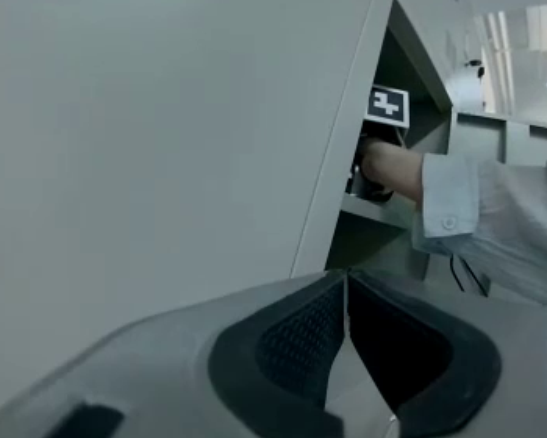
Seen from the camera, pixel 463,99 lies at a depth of 0.324m.
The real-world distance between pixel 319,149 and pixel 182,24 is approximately 0.102m.
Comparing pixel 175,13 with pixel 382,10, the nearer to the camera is pixel 175,13.
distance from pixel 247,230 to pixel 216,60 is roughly 0.085m
